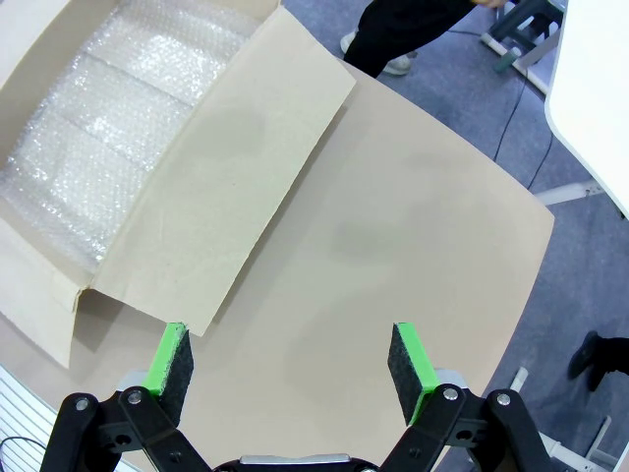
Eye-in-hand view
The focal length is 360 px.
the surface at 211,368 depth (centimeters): 38.2
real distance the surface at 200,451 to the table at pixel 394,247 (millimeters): 351
